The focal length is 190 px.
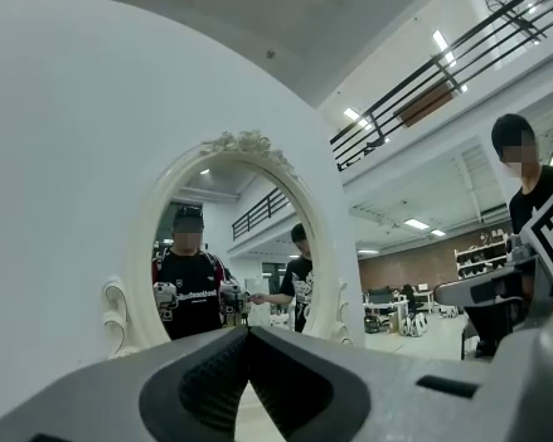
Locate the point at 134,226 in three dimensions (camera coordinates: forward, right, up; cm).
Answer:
(30.0, -26.9, -0.6)

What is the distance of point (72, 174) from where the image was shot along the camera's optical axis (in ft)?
0.809

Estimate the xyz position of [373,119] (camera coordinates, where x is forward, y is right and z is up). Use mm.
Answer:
(2743, 1553, 1595)

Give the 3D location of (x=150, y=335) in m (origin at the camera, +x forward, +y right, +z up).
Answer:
(0.253, -0.216, -0.203)

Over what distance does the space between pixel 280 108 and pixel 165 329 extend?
852mm

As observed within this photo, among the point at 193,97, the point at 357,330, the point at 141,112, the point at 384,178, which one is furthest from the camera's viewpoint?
the point at 384,178

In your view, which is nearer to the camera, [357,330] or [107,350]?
[107,350]

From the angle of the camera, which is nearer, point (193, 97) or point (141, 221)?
point (141, 221)

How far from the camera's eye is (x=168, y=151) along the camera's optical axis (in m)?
0.386

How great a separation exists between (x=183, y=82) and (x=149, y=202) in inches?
16.97

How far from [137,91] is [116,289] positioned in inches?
20.21

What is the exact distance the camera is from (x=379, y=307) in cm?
466.4

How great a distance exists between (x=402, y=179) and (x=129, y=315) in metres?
3.038

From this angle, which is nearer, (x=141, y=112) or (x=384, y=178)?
(x=141, y=112)

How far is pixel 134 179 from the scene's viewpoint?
324 mm

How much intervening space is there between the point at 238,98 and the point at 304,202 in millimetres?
430

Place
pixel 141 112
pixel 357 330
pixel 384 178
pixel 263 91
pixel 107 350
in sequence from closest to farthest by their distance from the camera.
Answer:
pixel 107 350 < pixel 141 112 < pixel 357 330 < pixel 263 91 < pixel 384 178

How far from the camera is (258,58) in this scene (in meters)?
3.191

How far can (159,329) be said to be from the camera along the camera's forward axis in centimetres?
27.0

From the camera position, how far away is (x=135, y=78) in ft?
1.277

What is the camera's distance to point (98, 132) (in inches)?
11.70

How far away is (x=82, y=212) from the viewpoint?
247 millimetres

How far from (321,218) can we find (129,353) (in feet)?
1.925
